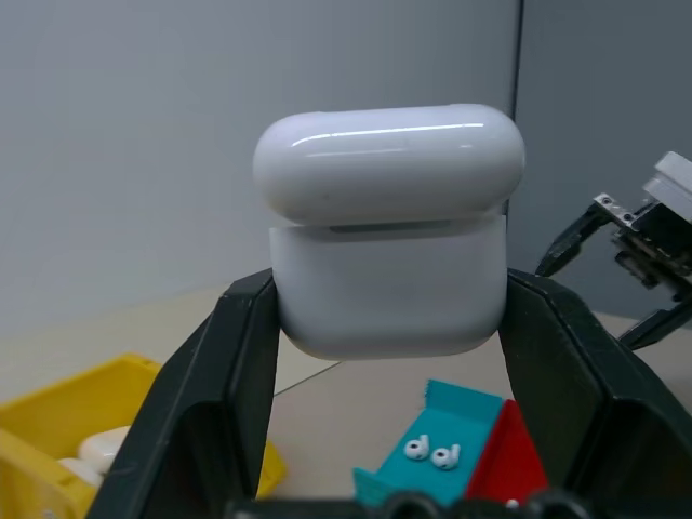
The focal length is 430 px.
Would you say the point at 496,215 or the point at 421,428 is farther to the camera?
the point at 421,428

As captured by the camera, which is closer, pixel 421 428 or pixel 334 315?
pixel 334 315

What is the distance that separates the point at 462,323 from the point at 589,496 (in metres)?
0.04

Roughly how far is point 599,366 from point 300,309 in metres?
0.05

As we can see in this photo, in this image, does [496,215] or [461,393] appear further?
[461,393]

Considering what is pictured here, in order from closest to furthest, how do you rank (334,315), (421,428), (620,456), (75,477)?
(620,456), (334,315), (75,477), (421,428)

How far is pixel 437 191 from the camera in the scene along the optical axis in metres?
0.07

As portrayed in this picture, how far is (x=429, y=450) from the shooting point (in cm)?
33.9

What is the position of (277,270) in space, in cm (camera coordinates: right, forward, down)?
(-1.4, 8.8, 0.2)

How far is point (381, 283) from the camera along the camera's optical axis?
85mm

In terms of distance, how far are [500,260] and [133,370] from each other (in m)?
0.35

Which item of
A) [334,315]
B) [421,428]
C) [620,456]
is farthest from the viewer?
[421,428]

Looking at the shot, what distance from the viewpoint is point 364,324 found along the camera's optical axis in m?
0.09

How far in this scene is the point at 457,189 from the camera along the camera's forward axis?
0.242 feet

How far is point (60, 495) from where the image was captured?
0.693 feet

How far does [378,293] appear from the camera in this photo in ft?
0.28

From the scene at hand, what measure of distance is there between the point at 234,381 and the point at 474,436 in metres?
0.34

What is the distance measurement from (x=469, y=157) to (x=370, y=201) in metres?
0.02

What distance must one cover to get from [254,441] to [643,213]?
269 mm

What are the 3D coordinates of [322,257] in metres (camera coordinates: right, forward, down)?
(-0.005, 0.084, -0.001)

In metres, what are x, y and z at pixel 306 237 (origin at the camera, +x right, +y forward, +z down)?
(-0.008, 0.083, -0.005)

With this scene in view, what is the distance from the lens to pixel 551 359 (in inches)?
2.77

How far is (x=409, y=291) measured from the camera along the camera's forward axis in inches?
3.35
